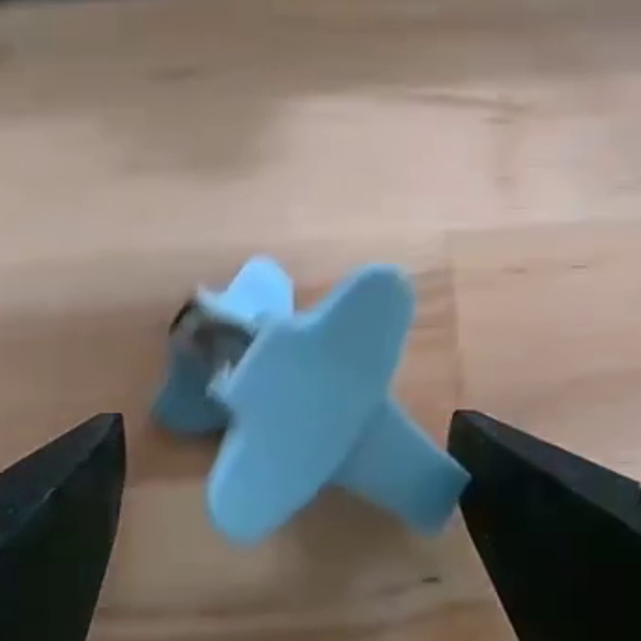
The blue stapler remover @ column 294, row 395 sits 2.5 centimetres from the gripper's fingertips.
